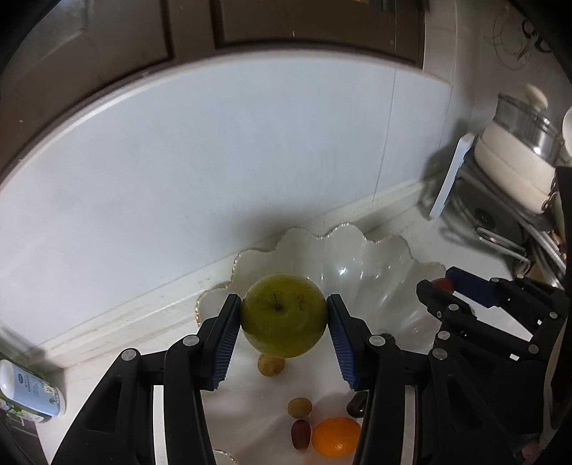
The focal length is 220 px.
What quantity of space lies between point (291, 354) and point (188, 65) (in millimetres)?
205

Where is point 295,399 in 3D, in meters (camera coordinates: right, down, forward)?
(0.011, 0.147, 0.168)

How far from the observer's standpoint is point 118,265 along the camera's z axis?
0.546 feet

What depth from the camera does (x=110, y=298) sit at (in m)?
0.182

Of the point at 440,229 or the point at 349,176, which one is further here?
the point at 440,229

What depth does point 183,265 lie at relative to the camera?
0.697 feet

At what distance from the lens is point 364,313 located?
0.238 meters

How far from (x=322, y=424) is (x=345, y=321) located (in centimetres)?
13.3

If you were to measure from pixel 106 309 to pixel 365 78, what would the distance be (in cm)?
37.6

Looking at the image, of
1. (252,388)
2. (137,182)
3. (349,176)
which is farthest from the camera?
(349,176)

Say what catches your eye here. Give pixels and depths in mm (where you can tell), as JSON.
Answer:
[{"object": "white bottle", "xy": [30, 388]}, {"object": "white wavy bowl", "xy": [375, 258], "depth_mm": 242}]

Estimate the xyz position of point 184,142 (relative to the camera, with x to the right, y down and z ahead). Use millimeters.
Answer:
(-71, -72, 134)

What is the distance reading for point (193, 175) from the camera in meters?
0.157

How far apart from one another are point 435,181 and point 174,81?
0.468 m

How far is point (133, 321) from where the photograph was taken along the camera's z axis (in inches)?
8.09

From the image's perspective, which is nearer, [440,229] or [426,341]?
[426,341]

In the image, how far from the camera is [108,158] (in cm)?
10.8

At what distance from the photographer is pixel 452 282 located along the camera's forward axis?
138mm
